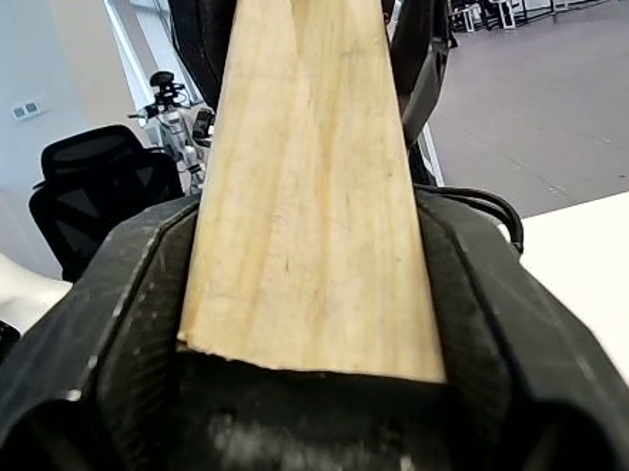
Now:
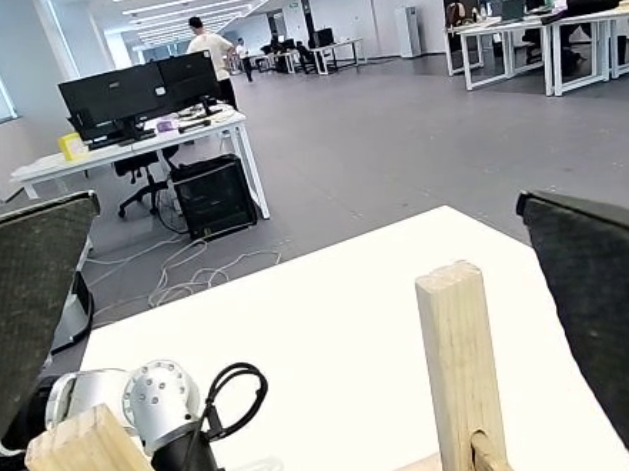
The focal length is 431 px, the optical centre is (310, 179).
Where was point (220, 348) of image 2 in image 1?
hidden
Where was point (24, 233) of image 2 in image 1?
on the gripper
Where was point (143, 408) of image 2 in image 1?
hidden
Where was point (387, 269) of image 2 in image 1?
[627, 254]
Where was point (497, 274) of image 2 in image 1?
out of view
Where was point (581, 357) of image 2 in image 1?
on the gripper
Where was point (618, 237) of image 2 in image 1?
on the gripper
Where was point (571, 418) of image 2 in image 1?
out of view
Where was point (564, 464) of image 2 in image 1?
out of view
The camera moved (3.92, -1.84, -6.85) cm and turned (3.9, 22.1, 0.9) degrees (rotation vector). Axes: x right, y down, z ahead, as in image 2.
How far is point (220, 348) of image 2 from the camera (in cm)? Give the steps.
Match in image 1: hidden, so can't triangulate
Estimated depth ≈ 62.2 cm
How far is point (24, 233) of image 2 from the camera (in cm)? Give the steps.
Match in image 1: it moves with the camera, so can't triangulate
Estimated depth ≈ 7.1 cm
